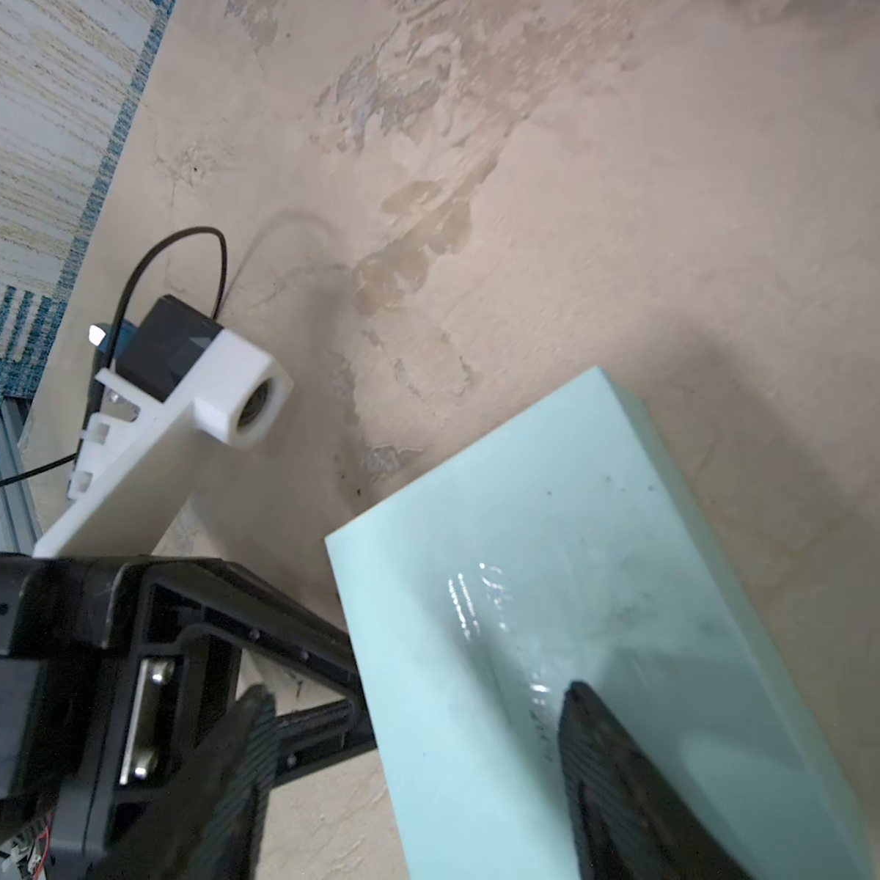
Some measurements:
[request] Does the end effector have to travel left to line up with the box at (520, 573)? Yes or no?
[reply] no
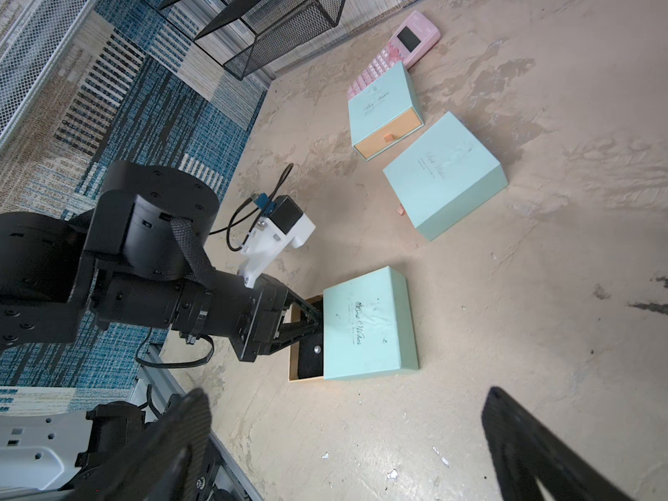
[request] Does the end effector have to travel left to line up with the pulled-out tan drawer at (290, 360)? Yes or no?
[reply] yes
